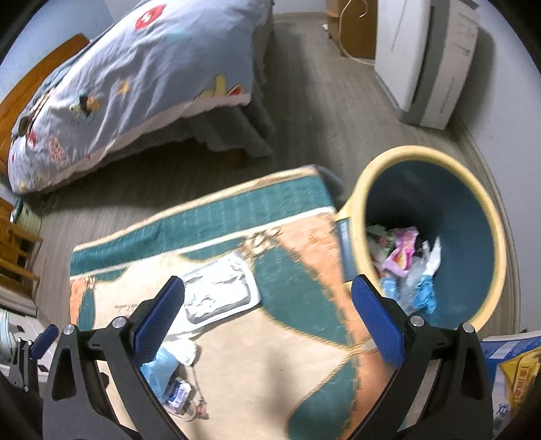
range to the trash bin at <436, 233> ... 12 inches
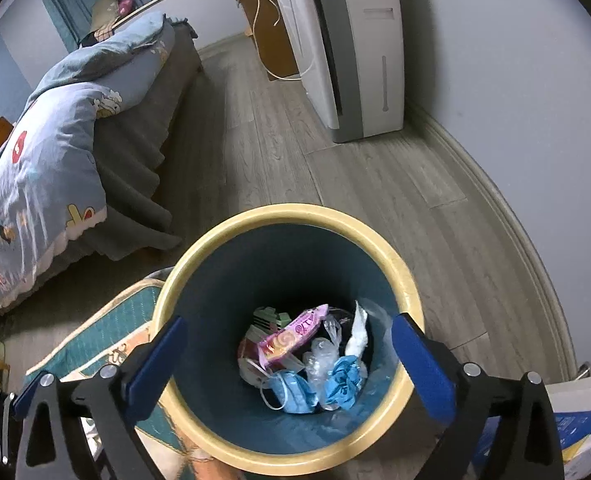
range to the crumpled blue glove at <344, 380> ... 11 inches
